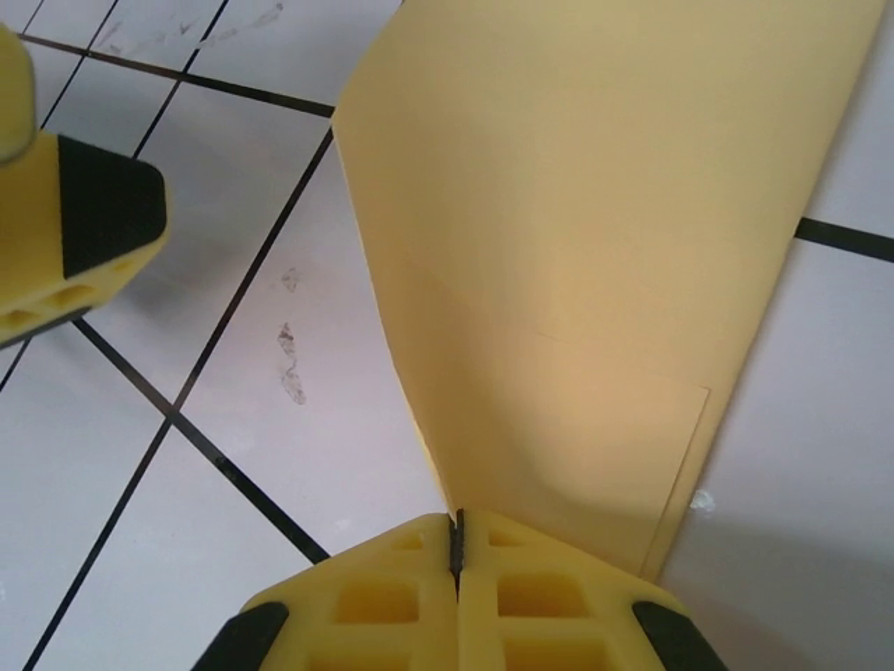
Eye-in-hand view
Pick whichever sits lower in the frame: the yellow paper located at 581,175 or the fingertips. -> the fingertips
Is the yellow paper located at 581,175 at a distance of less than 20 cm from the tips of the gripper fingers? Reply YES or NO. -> YES
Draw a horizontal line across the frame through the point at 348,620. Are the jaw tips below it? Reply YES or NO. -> NO
